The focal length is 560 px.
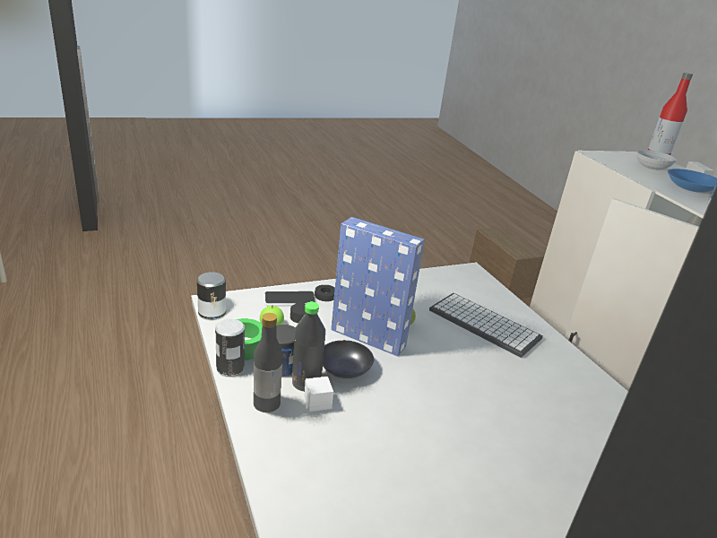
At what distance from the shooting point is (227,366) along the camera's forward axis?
1.29m

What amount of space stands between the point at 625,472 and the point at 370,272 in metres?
1.10

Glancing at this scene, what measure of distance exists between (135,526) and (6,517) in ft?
1.21

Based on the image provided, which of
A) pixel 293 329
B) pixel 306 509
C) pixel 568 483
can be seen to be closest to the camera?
pixel 306 509

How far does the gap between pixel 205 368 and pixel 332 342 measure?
1053 mm

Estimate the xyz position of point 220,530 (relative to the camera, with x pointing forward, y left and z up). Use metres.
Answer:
(1.643, 0.405, -0.770)

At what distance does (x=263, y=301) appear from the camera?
1.60 m

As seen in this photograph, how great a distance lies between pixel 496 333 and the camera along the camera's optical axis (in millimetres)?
1551

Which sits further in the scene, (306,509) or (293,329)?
(293,329)

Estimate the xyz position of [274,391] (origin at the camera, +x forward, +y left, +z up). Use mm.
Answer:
(1195, 180, -262)

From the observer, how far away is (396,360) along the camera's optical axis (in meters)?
1.43

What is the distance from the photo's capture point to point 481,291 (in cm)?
178.2

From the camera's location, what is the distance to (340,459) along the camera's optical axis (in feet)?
3.68

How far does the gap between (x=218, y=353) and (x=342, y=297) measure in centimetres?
34.9

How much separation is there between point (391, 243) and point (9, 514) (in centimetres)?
137.1

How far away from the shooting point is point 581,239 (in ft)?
6.55

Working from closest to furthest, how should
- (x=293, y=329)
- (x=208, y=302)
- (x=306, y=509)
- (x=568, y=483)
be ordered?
1. (x=306, y=509)
2. (x=568, y=483)
3. (x=293, y=329)
4. (x=208, y=302)

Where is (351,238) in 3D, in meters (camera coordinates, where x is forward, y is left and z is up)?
(1.364, 0.016, 0.073)

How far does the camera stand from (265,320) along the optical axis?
1.12 m

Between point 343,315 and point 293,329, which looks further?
point 343,315

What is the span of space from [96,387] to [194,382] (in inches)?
14.10

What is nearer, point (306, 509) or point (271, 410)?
point (306, 509)

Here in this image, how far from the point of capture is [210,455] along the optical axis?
6.166 ft
